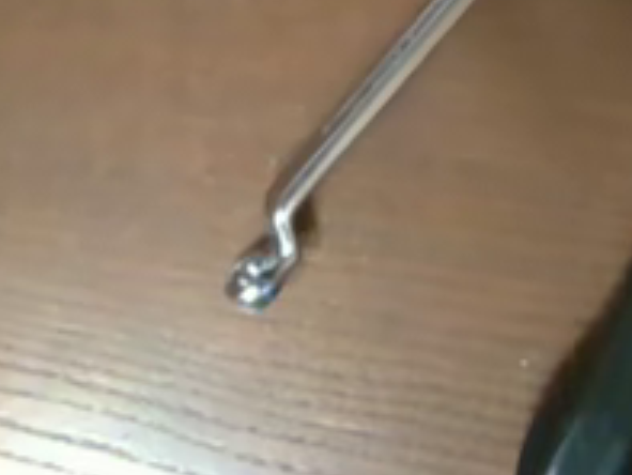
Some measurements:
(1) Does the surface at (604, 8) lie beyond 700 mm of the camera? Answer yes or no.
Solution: no
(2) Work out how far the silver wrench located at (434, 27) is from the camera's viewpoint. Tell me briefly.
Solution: The silver wrench located at (434, 27) has a depth from the camera of 273 mm.
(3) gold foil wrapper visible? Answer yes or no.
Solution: no
